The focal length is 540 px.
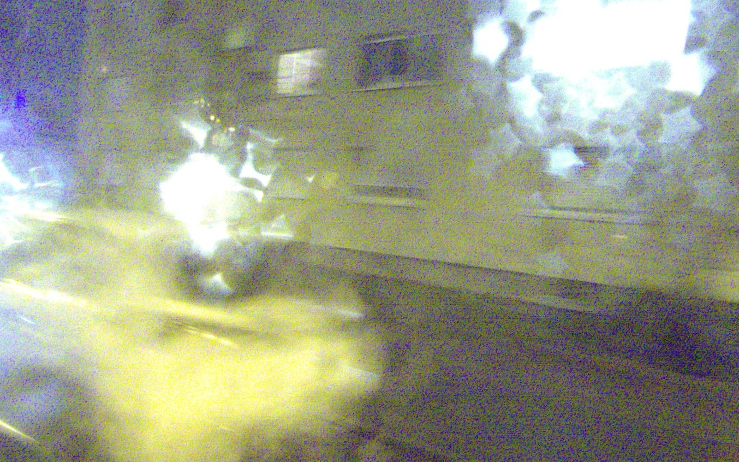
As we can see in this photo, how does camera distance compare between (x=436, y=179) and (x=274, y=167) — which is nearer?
(x=436, y=179)

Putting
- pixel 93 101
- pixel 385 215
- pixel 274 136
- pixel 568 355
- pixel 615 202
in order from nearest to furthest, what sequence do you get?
pixel 568 355, pixel 615 202, pixel 385 215, pixel 274 136, pixel 93 101

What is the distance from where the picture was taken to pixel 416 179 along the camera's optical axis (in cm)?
1290

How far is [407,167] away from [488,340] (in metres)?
6.48

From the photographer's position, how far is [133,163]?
2073 centimetres

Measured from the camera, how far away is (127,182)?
68.9 ft

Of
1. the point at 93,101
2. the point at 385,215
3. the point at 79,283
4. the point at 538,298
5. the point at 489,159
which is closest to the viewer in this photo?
the point at 79,283

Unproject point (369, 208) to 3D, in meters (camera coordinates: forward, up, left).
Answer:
(13.50, 0.54, -0.02)

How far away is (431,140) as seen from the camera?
41.0ft

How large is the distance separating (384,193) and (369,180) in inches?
19.7

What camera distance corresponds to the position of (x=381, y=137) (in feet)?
44.1

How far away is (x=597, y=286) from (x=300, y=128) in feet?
29.5

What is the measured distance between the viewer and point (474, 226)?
38.2ft

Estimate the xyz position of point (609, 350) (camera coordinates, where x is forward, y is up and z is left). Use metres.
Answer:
(7.01, -1.55, -3.25)

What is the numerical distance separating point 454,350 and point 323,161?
29.3 ft

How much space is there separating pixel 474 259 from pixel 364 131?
4408 millimetres

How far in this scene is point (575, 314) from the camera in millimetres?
9715

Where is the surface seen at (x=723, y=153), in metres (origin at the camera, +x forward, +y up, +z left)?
(8.73, 1.26, -5.96)

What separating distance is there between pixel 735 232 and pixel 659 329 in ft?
7.15

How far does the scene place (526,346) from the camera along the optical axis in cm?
710

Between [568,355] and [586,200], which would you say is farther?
[586,200]

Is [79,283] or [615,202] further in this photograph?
[615,202]

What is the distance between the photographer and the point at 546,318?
8732 mm
